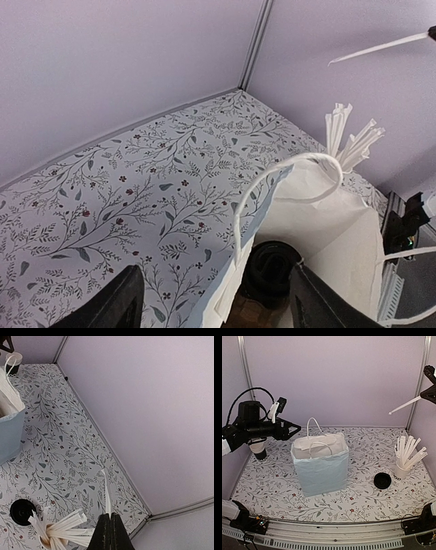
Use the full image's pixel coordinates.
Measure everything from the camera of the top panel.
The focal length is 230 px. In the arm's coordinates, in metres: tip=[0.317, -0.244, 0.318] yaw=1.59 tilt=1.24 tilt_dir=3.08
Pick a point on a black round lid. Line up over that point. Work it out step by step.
Black round lid: pixel (272, 268)
Going straight down, the gripper lands at: (173, 326)
Error right in the image ≈ 0.121 m
Error up in the image ≈ 0.074 m
Image right, in the arm's axes = (cos(yaw), sin(yaw)) = (cos(1.59), sin(1.59)) = (-0.019, 1.000)
Image up, in the arm's axes = (-sin(yaw), cos(yaw)) = (-1.000, -0.019)
Move = error right · image right + error up · image up = 0.121 · (-0.019, 1.000) + 0.074 · (-1.000, -0.019) = (-0.076, 0.120) m
Target = tip + move = (0.317, -0.244) + (-0.076, 0.120) = (0.241, -0.124) m
Distance to move = √((-0.076)² + 0.120²) = 0.142 m
Already lined up (within 0.02 m)? 0.142 ≥ 0.02, so no
